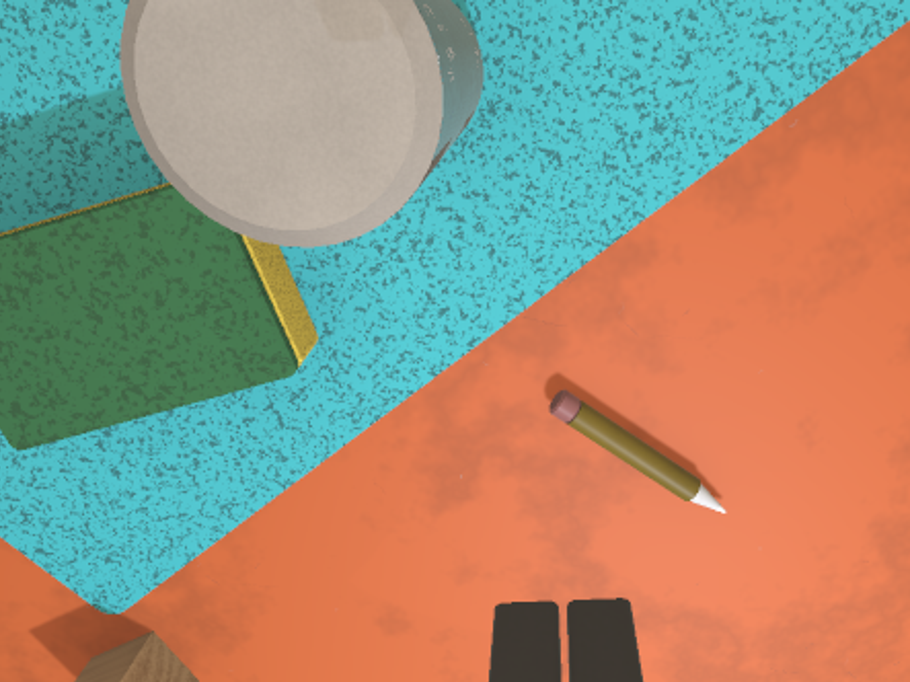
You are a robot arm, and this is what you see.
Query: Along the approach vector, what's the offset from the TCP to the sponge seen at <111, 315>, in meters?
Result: 0.161
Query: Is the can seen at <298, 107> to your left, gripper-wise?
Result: yes
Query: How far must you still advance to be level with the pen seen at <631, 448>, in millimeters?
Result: 186
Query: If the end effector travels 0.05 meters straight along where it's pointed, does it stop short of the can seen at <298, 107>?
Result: yes
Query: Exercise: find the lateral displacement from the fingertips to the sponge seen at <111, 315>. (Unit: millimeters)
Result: left 142
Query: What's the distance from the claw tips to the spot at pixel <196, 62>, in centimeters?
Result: 10.7
